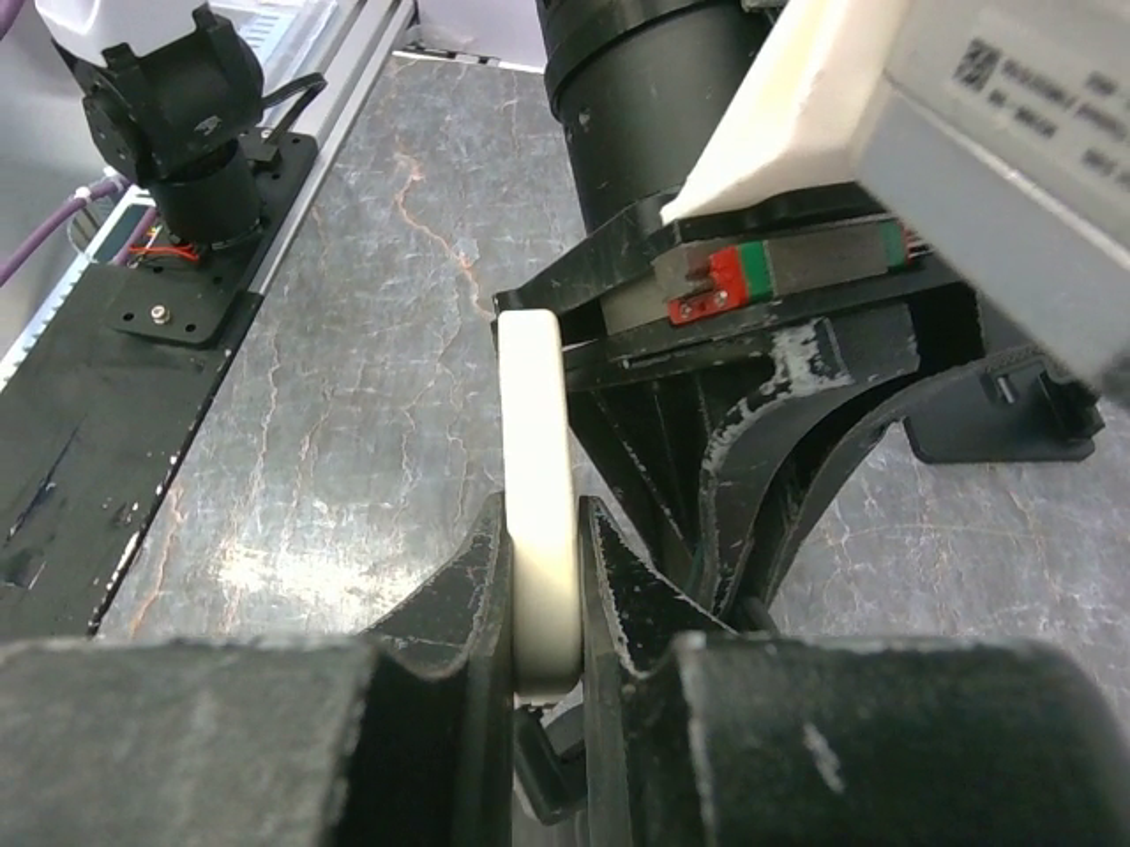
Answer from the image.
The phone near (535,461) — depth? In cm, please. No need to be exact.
12 centimetres
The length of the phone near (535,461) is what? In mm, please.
71 millimetres
